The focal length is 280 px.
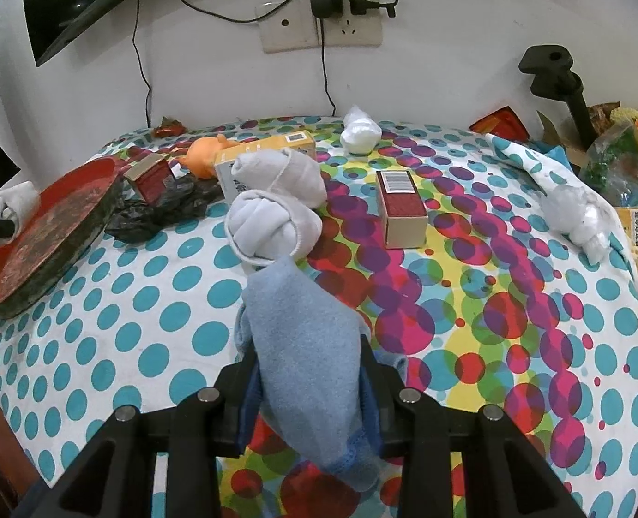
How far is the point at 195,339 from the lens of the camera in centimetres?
15.7

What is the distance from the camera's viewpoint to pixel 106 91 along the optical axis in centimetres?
40.8

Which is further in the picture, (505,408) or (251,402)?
(505,408)

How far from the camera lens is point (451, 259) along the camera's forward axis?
0.594 ft

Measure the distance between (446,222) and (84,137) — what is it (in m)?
0.85

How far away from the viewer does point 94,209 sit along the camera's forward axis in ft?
0.77

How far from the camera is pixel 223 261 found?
20.1 centimetres

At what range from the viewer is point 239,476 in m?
0.10

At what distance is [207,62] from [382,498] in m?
0.54

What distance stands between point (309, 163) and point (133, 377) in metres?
0.19

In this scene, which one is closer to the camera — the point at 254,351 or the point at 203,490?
the point at 203,490

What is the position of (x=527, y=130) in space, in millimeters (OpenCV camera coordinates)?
(312, -191, 304)

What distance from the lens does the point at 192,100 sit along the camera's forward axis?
41.3 centimetres

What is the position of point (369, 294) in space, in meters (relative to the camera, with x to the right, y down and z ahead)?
(0.031, 0.021, 0.169)

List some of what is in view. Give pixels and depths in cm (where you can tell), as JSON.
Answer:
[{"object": "polka-dot table", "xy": [129, 339], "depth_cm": 15.8}, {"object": "red tray", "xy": [36, 233]}, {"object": "red box", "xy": [401, 210], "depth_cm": 17.7}, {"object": "orange toy", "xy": [205, 157], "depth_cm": 26.0}, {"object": "dotted tablecloth", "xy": [129, 316], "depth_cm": 17.2}, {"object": "light-blue sock", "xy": [304, 343], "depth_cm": 9.8}]

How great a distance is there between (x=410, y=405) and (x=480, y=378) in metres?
0.08

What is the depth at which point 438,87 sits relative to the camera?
1.026 feet

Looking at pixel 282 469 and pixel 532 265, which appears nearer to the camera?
pixel 282 469
